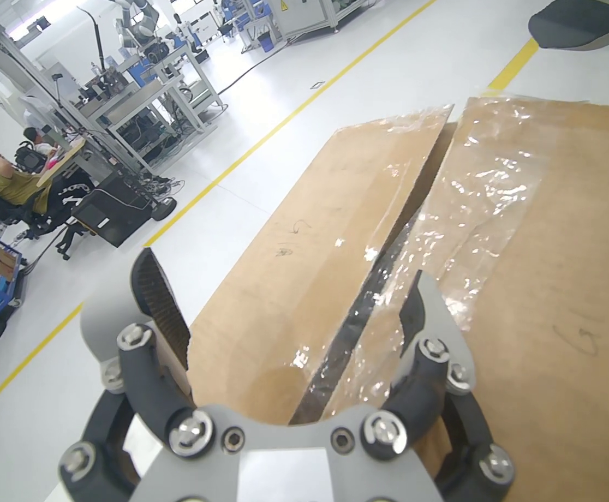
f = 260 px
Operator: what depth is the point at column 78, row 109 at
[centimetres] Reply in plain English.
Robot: The point at column 78, row 109 is at a depth of 279.1 centimetres.
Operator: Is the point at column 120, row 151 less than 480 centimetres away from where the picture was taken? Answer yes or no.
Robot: Yes.
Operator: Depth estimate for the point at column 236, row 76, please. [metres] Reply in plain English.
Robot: The camera sees the point at column 236, row 76 at a depth of 4.361 metres.
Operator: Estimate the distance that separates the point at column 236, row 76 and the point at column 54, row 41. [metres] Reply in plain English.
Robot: Measured point to point, the point at column 236, row 76 and the point at column 54, row 41 are 3.242 metres apart.
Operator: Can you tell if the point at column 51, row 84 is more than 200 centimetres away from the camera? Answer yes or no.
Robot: Yes.
